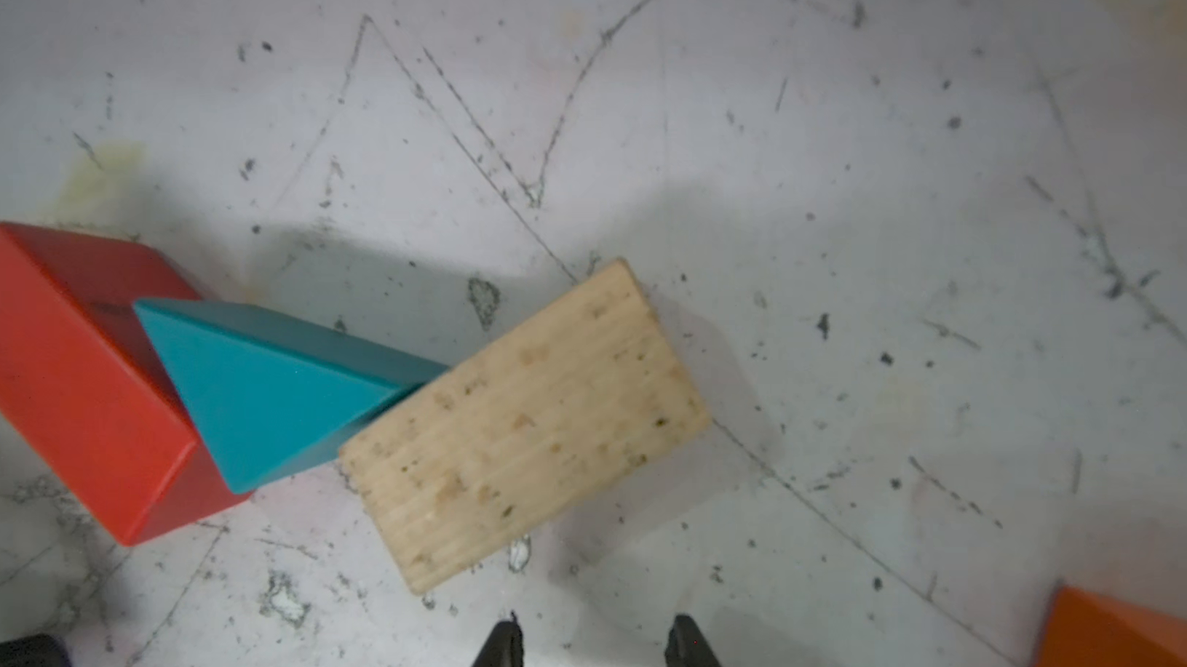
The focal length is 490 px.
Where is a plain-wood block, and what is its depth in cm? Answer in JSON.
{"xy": [573, 401], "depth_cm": 8.0}
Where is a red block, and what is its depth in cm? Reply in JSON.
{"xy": [39, 331], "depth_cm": 9.5}
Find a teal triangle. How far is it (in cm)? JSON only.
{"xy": [282, 385], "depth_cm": 8.8}
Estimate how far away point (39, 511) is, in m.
0.14
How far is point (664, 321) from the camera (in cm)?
10.6
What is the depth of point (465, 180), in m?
0.11
